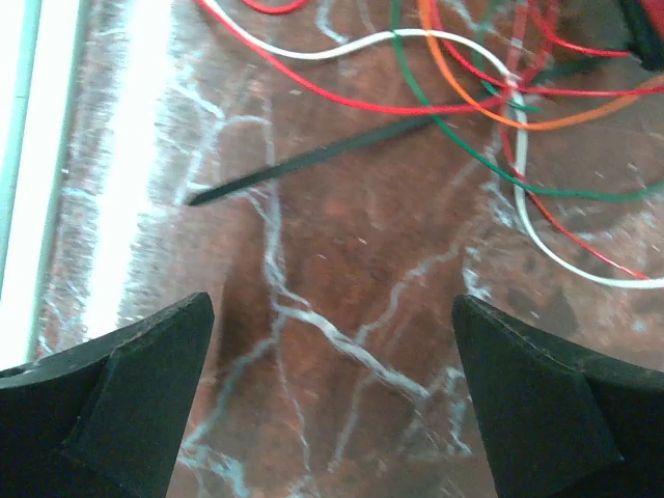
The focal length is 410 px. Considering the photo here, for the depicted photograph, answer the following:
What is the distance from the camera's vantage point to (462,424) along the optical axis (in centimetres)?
19.1

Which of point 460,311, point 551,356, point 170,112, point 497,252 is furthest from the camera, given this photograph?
point 497,252

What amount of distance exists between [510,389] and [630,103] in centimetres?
16.6

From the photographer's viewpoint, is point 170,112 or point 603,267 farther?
point 603,267

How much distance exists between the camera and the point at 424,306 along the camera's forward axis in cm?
18.2

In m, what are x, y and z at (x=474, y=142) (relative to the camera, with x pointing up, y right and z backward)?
(0.048, 0.061, -0.178)

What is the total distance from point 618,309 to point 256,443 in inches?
7.22

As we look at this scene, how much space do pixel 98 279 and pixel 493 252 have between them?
0.552 feet

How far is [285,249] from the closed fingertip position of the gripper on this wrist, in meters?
0.032

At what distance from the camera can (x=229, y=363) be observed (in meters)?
0.172

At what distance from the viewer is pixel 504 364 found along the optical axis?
0.334ft

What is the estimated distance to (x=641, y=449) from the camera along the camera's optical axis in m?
0.058

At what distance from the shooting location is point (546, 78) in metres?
0.180

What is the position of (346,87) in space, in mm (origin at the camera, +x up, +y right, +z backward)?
(68, 5, -167)

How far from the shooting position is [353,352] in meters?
0.179

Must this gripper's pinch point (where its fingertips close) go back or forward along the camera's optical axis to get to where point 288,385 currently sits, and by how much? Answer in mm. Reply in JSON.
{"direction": "forward", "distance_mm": 28}

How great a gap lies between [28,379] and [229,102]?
0.404ft

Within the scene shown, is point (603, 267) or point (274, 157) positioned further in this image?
point (603, 267)

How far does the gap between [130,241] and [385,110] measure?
4.60 inches

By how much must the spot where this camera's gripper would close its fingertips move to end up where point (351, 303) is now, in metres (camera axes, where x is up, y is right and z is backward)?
(-0.004, 0.013, -0.028)

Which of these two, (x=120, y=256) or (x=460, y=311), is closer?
(x=460, y=311)

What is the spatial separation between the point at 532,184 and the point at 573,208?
0.024 metres

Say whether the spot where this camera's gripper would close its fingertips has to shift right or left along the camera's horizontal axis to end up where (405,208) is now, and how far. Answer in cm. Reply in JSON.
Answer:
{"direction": "right", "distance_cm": 3.6}

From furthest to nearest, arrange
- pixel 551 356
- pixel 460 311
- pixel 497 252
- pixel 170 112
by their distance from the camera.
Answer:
pixel 497 252 → pixel 170 112 → pixel 460 311 → pixel 551 356

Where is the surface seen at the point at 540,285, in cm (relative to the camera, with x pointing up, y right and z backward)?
(-1.6, 9.6, -19.0)

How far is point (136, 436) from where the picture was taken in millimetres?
92

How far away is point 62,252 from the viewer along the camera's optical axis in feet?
0.518
